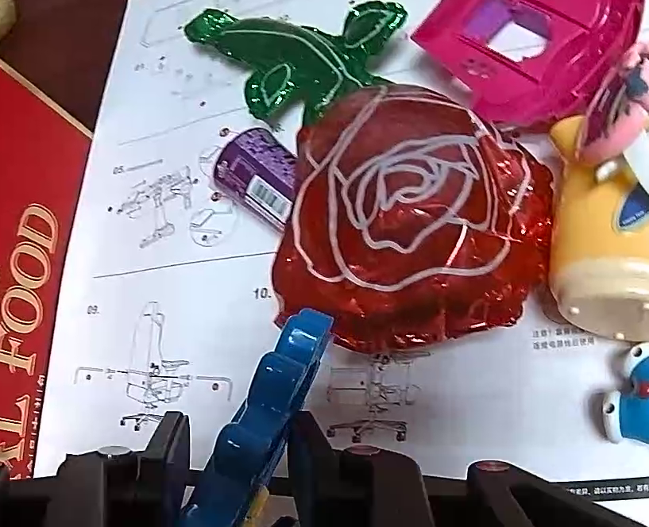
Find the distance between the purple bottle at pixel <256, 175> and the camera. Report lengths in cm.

It's roughly 30.7 cm from the lens.

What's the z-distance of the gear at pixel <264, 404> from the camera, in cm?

Somewhere near 13.0 cm.

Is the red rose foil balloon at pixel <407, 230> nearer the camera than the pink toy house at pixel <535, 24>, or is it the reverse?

The closer one is the red rose foil balloon.

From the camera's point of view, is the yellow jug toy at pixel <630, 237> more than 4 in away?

yes

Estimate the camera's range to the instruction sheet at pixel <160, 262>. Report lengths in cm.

36.7 cm.

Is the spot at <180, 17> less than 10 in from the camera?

no

